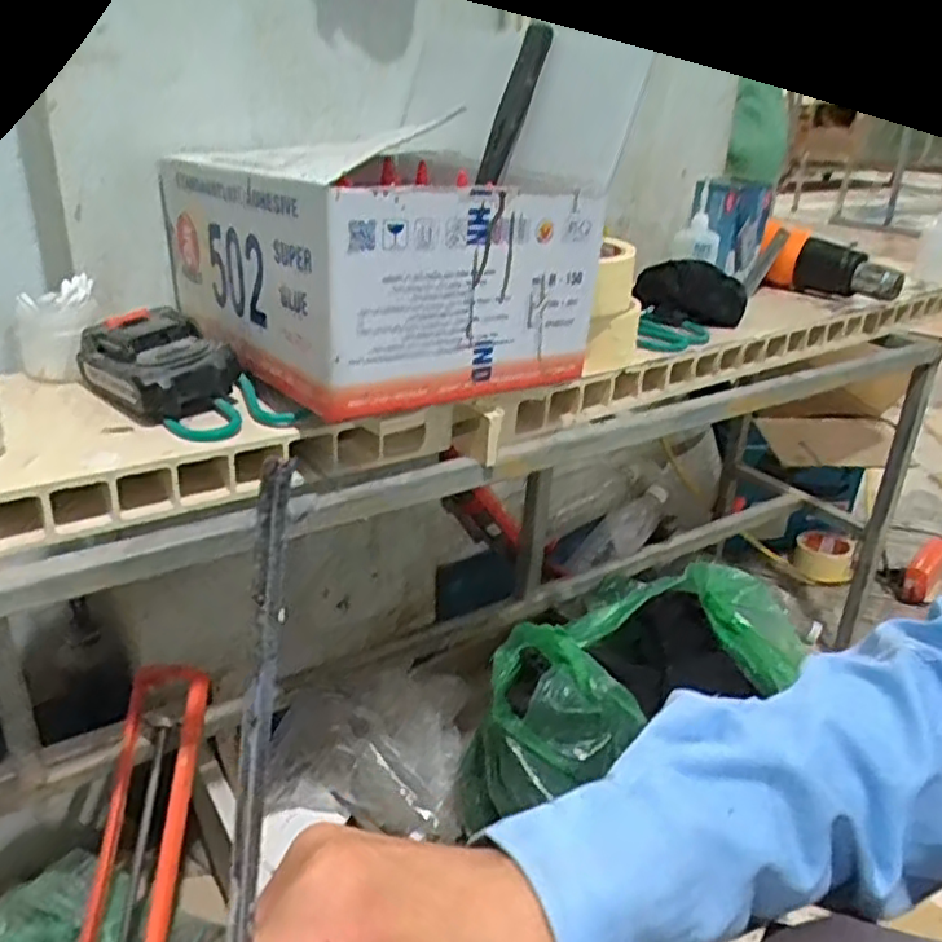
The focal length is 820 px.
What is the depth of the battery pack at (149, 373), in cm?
58.8
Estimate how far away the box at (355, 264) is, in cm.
64.4
